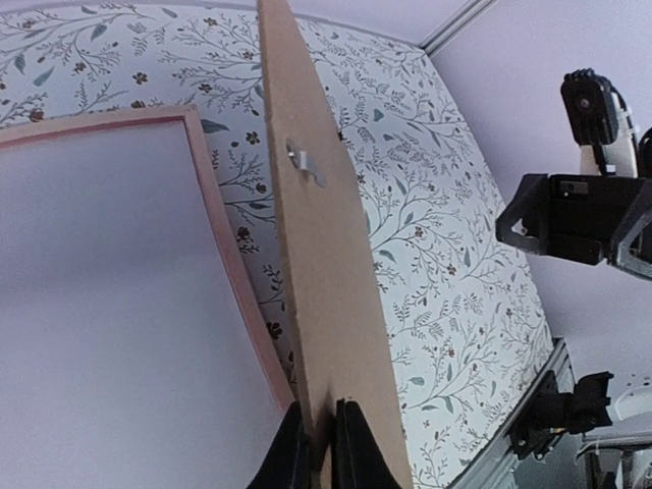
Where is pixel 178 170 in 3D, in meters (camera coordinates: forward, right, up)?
(0.298, -0.133, 0.064)

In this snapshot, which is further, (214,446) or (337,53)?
(337,53)

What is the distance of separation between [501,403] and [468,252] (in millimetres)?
243

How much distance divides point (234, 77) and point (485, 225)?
456 millimetres

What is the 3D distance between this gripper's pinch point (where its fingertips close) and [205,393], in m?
0.198

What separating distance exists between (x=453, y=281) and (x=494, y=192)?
26.7 centimetres

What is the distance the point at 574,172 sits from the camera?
54.8 cm

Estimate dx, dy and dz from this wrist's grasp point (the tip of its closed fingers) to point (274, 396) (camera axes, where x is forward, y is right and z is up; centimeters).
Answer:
(18.4, -4.2, -8.4)

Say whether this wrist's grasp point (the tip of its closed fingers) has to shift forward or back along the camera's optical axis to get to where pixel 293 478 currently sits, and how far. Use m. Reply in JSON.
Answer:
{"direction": "back", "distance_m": 0.036}

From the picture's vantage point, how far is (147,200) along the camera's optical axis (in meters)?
0.276

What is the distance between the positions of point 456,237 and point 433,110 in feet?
0.833

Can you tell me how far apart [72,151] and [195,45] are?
203 mm

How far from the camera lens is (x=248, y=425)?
0.849 ft

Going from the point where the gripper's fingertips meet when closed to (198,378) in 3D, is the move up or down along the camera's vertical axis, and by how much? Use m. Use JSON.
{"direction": "down", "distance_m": 0.060}

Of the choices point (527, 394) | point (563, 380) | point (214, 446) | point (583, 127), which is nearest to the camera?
point (583, 127)

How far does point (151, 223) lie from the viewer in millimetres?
273

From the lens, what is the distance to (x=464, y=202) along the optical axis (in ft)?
1.762

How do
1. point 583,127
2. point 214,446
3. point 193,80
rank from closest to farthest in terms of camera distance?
point 583,127 → point 214,446 → point 193,80

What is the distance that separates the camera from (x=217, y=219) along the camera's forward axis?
291 millimetres

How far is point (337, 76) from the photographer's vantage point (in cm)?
47.1

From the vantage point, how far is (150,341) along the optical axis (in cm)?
24.3

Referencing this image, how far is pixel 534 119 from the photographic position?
0.585m

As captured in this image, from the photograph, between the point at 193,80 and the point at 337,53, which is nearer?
the point at 193,80

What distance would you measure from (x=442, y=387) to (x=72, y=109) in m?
0.511

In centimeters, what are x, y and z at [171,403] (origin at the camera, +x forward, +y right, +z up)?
(23.5, -11.9, -12.9)

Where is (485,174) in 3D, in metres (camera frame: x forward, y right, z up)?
(0.619, 0.317, 0.127)

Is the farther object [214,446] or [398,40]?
[398,40]
